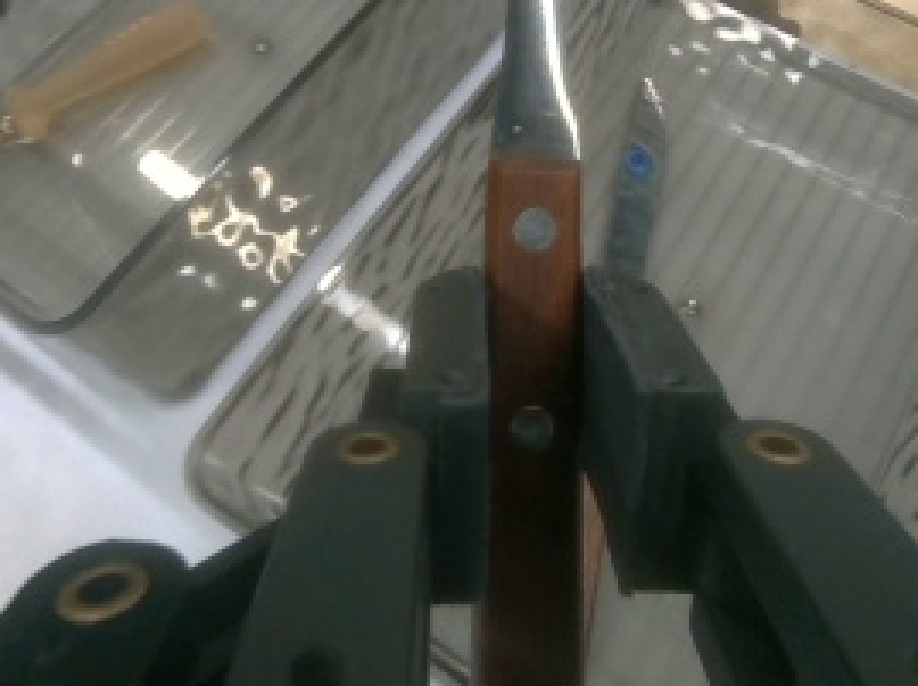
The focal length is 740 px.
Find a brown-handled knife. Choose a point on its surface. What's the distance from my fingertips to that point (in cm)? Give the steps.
Where the fingertips would meet: at (525, 320), depth ≈ 11.2 cm
Brown-handled knife: at (530, 612), depth ≈ 8.3 cm
Forward = object depth - fingertip depth = 8.3 - 11.2 = -2.9 cm
Right of the fingertips ≈ -0.2 cm
Down from the fingertips ≈ 3.1 cm
Total distance = √(forward² + right² + down²) = √((-2.9)² + (-0.2)² + 3.1²) = 4.2 cm
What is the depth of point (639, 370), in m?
0.072
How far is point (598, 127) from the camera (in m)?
0.279
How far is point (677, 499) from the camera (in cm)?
7.1
